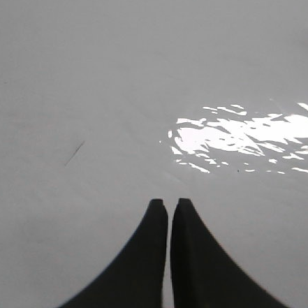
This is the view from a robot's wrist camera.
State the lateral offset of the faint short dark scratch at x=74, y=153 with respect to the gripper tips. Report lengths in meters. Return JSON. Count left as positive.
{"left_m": 0.054}
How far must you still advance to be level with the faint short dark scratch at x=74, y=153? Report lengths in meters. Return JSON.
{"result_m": 0.082}
